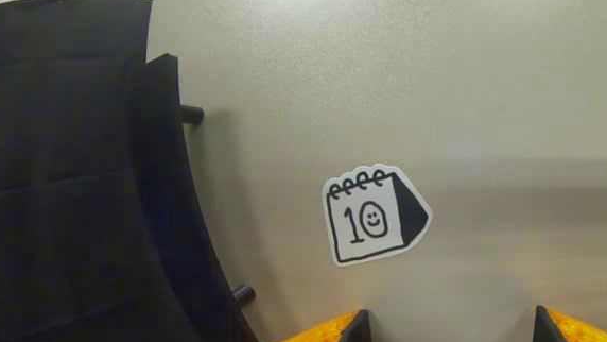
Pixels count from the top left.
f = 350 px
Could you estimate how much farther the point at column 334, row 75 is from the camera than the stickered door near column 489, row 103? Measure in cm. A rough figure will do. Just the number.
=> 3
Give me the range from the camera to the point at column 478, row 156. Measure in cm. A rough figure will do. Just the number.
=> 13
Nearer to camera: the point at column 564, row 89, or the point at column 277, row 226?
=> point at column 564, row 89
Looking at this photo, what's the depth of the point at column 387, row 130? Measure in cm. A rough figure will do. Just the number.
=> 14
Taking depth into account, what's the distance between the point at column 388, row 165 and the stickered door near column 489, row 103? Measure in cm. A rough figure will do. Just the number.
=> 5
